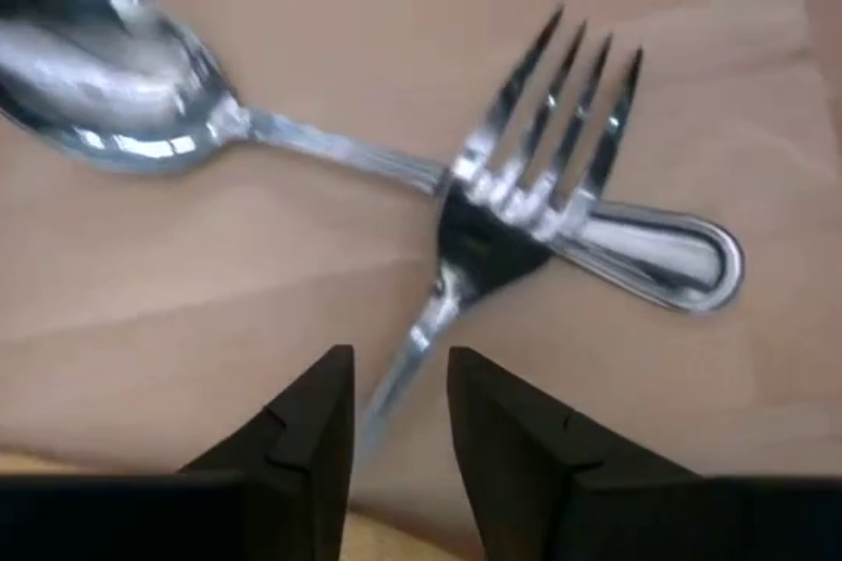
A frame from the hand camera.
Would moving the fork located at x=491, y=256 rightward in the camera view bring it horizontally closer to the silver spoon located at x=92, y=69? no
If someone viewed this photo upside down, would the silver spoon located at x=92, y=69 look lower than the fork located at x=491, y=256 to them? yes
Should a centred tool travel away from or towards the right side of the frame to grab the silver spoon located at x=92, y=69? away from
